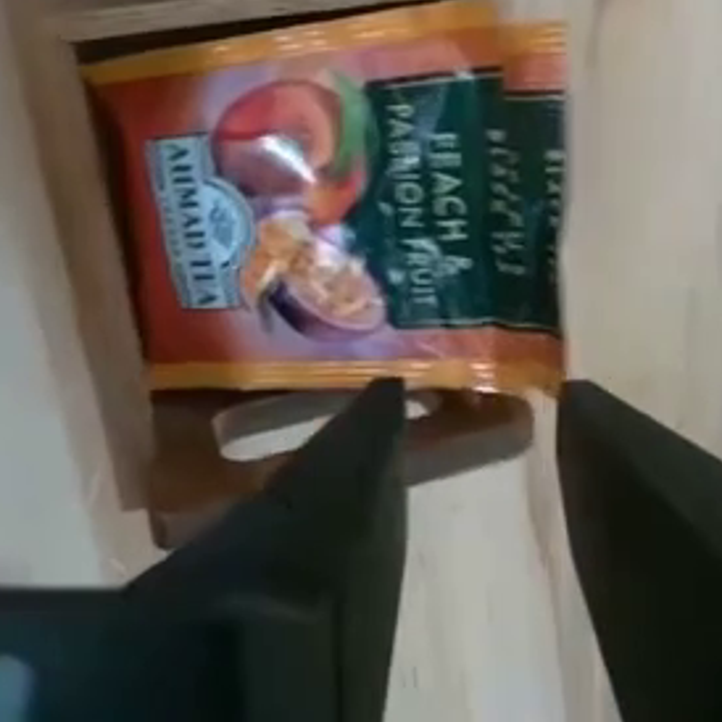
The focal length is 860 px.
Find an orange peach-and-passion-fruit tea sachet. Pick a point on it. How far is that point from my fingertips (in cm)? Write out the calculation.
Where the fingertips would meet: pixel (484, 407), depth ≈ 10.9 cm
Orange peach-and-passion-fruit tea sachet: pixel (335, 148), depth ≈ 14.0 cm
Ahead = object depth − fingertip depth = 14.0 − 10.9 = 3.1 cm
Right of the fingertips ≈ -2.1 cm
Down from the fingertips ≈ -3.7 cm
Straight-line distance = √(ahead² + right² + down²) = √(3.1² + (-2.1)² + (-3.7)²) = 5.3 cm
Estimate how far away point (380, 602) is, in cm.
8.0
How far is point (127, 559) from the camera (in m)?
0.203
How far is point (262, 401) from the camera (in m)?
0.155
